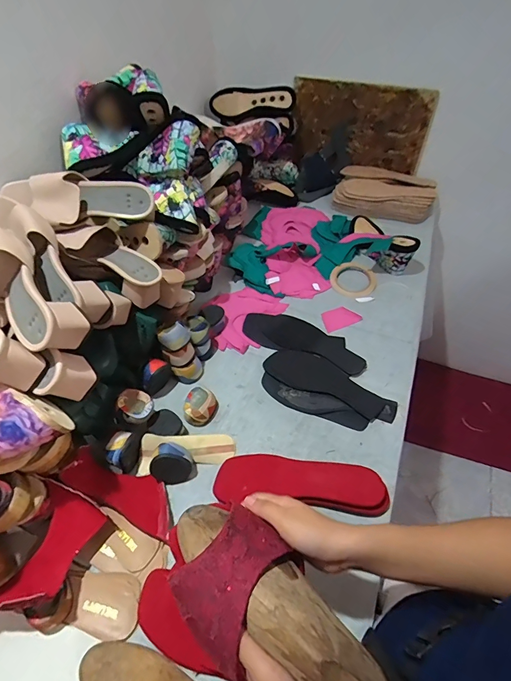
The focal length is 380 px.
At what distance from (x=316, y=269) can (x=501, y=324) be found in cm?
107.2

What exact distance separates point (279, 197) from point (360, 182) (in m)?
0.224

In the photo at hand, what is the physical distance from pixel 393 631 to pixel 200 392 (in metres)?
0.408

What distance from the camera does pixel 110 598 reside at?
48.3 centimetres

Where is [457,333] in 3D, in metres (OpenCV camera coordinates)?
(0.845, -0.028, 1.574)

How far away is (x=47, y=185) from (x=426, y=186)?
93.9cm

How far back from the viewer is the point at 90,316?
0.537m

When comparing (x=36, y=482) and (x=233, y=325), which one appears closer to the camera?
(x=36, y=482)

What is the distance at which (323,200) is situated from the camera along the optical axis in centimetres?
109.5

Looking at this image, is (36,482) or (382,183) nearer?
(36,482)

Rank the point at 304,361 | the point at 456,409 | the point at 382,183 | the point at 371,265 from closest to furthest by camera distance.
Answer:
the point at 304,361 → the point at 371,265 → the point at 382,183 → the point at 456,409

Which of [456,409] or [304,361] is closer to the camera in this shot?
[304,361]

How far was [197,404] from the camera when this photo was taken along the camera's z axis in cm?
63.8

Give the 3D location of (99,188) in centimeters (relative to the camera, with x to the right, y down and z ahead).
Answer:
(-24.8, -24.2, 60.1)

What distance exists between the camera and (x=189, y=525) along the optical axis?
14.22 inches

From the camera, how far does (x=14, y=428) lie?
16.63 inches

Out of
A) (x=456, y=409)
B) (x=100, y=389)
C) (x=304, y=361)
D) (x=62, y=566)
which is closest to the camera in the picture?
(x=62, y=566)

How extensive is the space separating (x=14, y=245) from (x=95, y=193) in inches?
6.91

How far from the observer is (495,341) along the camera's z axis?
5.160ft

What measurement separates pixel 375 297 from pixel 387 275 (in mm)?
92

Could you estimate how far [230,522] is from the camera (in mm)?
364

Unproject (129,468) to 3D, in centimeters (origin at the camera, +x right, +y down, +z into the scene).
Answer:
(-19.7, 20.0, 59.0)

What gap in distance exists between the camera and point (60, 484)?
496 millimetres
